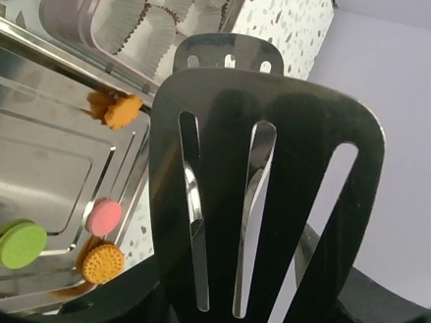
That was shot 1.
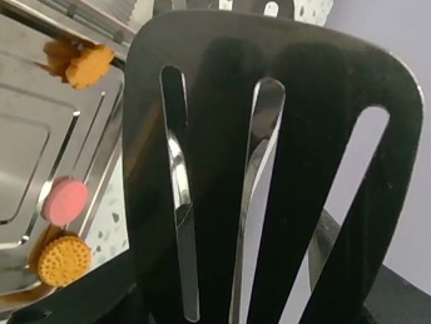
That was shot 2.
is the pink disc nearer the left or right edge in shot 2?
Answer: Left.
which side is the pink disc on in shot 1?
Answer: Left.
